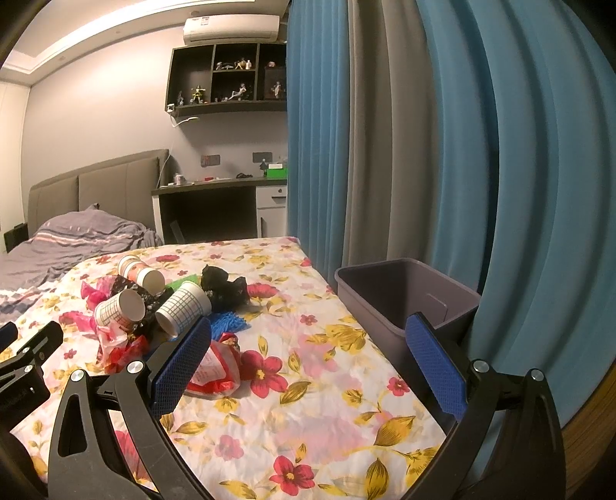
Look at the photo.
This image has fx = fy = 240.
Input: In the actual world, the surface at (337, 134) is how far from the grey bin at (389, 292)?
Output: 483 millimetres
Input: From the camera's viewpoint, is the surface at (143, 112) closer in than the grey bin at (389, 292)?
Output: nope
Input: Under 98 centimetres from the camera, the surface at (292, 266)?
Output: yep
